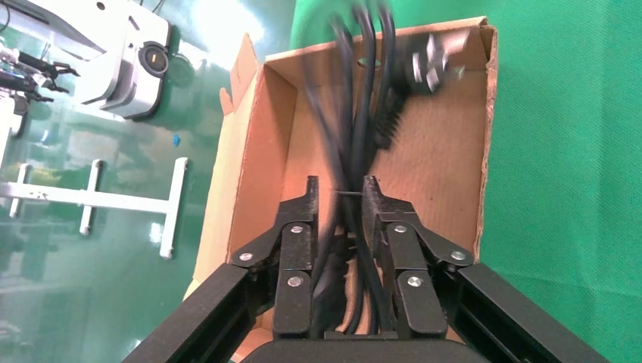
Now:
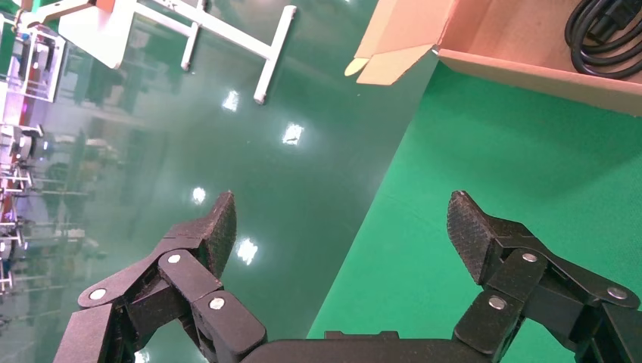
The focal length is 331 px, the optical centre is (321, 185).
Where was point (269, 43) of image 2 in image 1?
[166, 198]
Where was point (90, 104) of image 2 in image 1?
out of view
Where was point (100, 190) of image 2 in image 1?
out of view
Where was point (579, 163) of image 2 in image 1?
out of view
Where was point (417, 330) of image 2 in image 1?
out of view
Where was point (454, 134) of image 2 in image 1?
out of view
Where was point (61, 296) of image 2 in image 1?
out of view
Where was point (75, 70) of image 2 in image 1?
out of view
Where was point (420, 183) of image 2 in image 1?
out of view
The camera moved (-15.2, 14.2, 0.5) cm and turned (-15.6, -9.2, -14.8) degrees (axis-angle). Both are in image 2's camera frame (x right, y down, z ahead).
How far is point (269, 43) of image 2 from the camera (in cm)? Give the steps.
Match in image 1: (166, 198)
Lens distortion: small
Corrected for the turn = (166, 198) rotated by (15.6, 9.2, 14.8) degrees = (235, 76)
Parallax in x = 235 − 269 = -34 px
Pixels from centre = 235 − 321 = -86 px
Depth = (focal length × move right − pixels from centre × move ahead) / parallax = (331 × (-15.2) − (-86) × 0.5) / (-34) = (-5031.2 − (-43)) / (-34) = -4988.2 / (-34) = 146.7 cm
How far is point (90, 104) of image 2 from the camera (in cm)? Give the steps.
Match in image 1: out of view, so can't triangulate
Depth ≈ 235.6 cm
